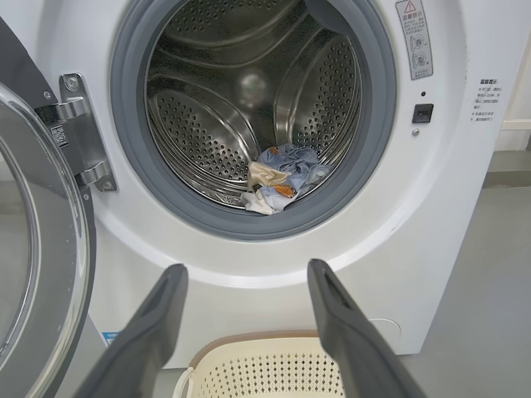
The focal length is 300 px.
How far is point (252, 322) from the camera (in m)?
0.503
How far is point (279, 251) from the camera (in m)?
0.449
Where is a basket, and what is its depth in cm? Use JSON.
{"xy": [262, 384], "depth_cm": 52.7}
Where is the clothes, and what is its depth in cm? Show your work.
Position in the image: (285, 176)
Edges: (243, 202), (314, 150)
Span in pixels = √((314 - 243)² + (202 - 150)²) = 88 px
Physical span ≈ 15.0 cm
Depth = focal length × physical span / span in pixels = 300 × 15.0 / 88 = 51.1 cm
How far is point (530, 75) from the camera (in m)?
1.105
